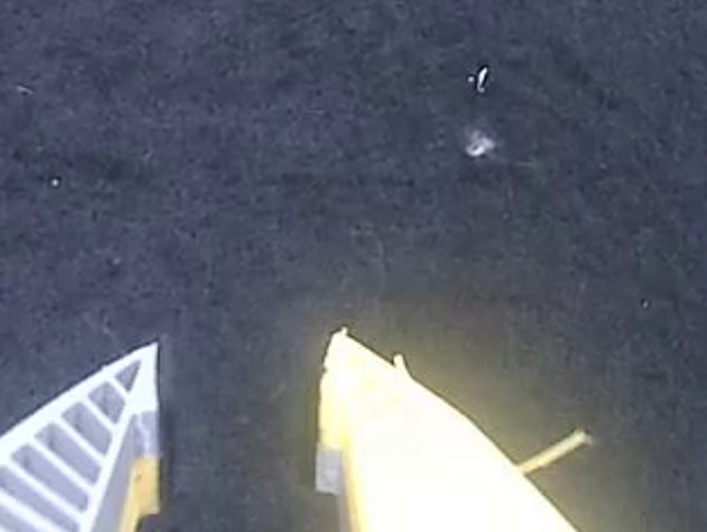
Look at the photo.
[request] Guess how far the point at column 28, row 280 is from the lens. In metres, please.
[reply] ~0.183 m.
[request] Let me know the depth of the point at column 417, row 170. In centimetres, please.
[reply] ~22.7 cm.
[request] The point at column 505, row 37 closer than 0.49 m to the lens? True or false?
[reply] True.
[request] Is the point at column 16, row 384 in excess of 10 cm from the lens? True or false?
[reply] True.
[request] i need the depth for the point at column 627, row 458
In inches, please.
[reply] ~8.8 in.
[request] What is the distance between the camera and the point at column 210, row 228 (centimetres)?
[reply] ~20.1 cm.
